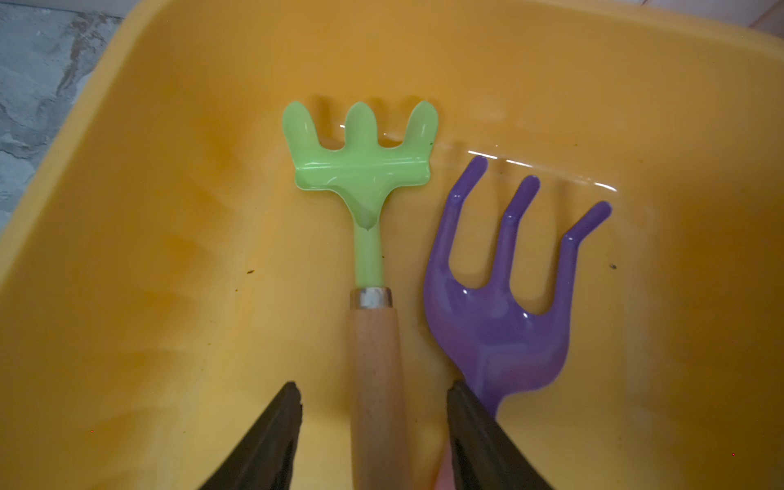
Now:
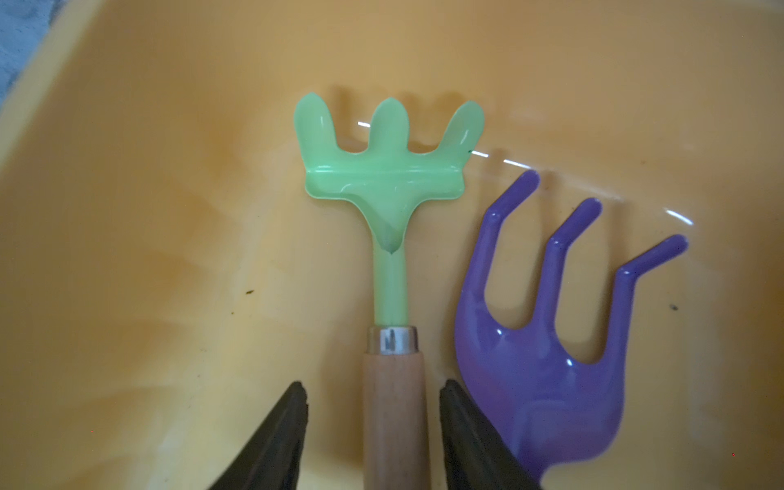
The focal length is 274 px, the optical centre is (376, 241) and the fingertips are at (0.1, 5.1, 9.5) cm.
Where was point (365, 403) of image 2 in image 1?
[348, 348]
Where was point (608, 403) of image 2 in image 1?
[555, 345]
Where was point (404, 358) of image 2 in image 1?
[378, 311]
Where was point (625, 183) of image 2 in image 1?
[563, 163]
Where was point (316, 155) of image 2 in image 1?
[303, 154]
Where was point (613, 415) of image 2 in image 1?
[560, 350]
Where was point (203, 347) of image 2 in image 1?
[212, 319]
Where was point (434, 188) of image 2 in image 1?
[405, 177]
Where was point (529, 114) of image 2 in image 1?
[478, 111]
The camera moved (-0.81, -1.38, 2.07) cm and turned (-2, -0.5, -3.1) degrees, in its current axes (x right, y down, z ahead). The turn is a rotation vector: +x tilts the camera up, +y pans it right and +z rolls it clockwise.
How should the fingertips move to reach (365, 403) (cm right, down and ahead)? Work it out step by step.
Match in image 1: (348, 348)
Lens distortion: small
With the camera's turn undone = (348, 348) rotated by (2, 0.5, 3.1) degrees = (345, 335)
Parallax in y = 335 - 403 = -68 px
Pixels from centre = 335 - 241 = 94 px
Depth = (focal length * move down - pixels from centre * move ahead) / parallax = (274 * (-1.38) - 94 * 2.07) / (-68) = (-378.12 - 194.58) / (-68) = -572.7 / (-68) = 8.4 cm
Right of the camera ~ -0.3 cm
Down from the camera ~ 4.6 cm
From the fingertips = (right, down, depth) - fingertips = (-0.3, 4.6, 8.4) - (0.1, 5.1, 9.5) = (-0.4, -0.5, -1.1) cm
Between the fingers? yes
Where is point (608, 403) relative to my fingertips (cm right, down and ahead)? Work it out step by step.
Match in image 1: (555, 345)
Lens distortion: small
With the camera's turn undone = (555, 345) rotated by (2, 0.5, 3.1) degrees = (550, 344)
Parallax in y = 344 - 403 = -59 px
Pixels from centre = 344 - 241 = 103 px
Depth = (focal length * move down - pixels from centre * move ahead) / parallax = (274 * (-1.38) - 103 * 2.07) / (-59) = (-378.12 - 213.21) / (-59) = -591.33 / (-59) = 10.0 cm
Right of the camera ~ 8.5 cm
Down from the camera ~ 5.5 cm
From the fingertips = (right, down, depth) - fingertips = (8.5, 5.5, 10.0) - (0.1, 5.1, 9.5) = (8.4, 0.4, 0.5) cm
Between the fingers? no
